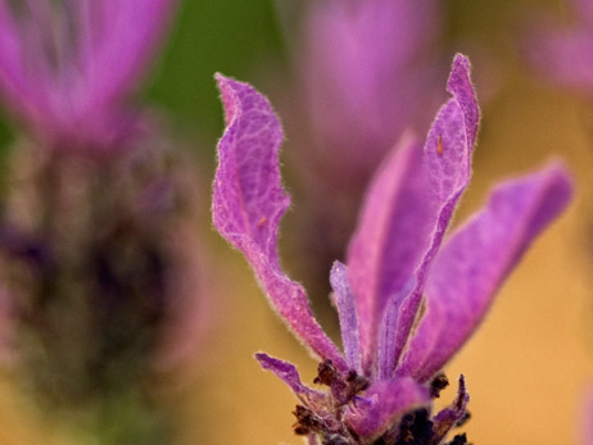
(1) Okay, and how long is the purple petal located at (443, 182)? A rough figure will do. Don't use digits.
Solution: two centimetres
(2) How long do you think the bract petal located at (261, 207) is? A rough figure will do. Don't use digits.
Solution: two centimetres
